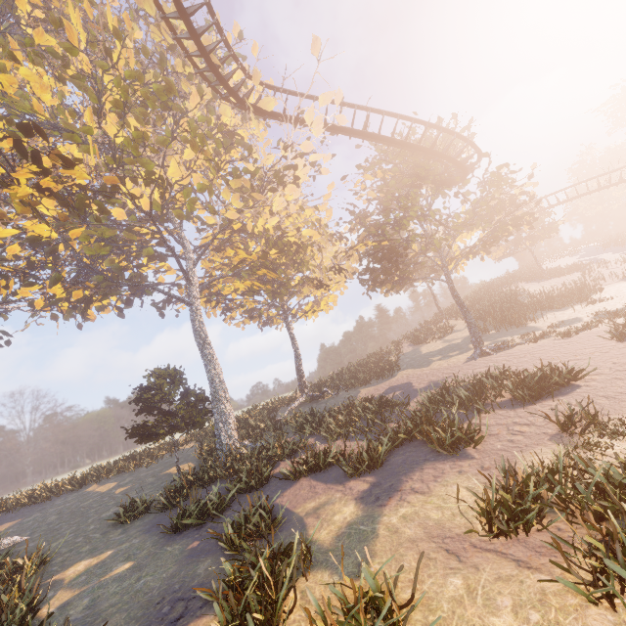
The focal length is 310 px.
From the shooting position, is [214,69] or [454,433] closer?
[454,433]

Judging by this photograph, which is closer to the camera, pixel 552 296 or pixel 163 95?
pixel 163 95

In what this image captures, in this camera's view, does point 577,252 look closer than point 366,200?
No

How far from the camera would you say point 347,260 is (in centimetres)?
2756

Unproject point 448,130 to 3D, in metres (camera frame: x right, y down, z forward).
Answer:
(8.55, -11.52, 19.77)

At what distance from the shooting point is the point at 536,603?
486 centimetres

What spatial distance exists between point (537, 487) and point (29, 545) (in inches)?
828

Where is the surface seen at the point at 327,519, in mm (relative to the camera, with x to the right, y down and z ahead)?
(411, 5990, 9062)

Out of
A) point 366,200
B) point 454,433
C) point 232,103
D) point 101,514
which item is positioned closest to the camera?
point 454,433

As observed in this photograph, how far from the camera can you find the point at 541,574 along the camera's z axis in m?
5.36

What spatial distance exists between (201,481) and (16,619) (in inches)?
302

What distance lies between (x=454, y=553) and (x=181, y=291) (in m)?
30.0

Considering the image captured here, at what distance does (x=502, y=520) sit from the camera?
21.3 feet

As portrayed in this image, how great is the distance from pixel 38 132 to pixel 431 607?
785 inches

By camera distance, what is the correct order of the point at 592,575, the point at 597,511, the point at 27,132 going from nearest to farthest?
the point at 592,575 < the point at 597,511 < the point at 27,132

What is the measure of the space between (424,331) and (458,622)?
1440 inches

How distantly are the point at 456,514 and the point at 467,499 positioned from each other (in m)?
0.69

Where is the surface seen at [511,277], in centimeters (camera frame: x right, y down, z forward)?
(2933, -529, 4634)

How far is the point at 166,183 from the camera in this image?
58.6 feet

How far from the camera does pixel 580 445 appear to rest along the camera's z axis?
352 inches

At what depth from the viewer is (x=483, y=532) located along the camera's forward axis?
269 inches

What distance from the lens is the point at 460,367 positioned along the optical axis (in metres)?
22.7

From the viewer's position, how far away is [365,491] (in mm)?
9977
